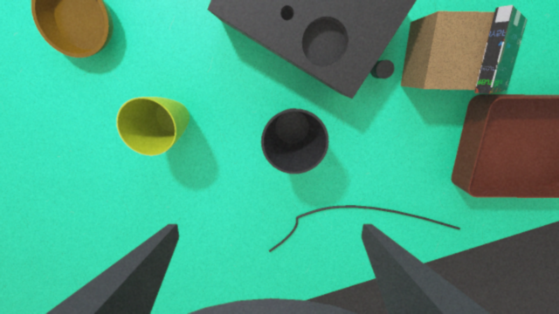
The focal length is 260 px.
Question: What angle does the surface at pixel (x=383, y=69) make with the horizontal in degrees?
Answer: approx. 0 degrees

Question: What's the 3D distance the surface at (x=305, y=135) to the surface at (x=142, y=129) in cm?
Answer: approx. 20.9 centimeters

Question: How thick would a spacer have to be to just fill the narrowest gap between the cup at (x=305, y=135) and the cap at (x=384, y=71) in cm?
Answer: approx. 9.3 centimeters

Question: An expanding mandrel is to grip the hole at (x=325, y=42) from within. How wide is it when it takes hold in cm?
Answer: approx. 4.8 centimeters

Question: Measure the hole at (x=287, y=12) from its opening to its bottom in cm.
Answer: approx. 1.4 centimeters

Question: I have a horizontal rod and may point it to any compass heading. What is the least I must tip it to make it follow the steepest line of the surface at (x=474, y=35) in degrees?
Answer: approx. 0 degrees

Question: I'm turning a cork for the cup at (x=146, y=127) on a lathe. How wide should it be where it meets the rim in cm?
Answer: approx. 6.2 centimeters

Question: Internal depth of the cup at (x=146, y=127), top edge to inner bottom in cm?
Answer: approx. 6.9 centimeters

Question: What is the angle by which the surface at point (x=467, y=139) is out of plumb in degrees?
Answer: approx. 0 degrees

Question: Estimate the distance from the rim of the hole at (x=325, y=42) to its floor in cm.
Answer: approx. 1.5 centimeters

